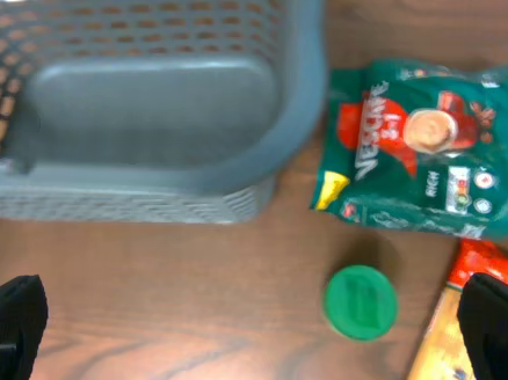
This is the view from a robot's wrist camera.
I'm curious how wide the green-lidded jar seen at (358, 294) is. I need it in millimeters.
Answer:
65 mm
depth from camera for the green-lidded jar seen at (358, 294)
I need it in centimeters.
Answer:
34.5 cm
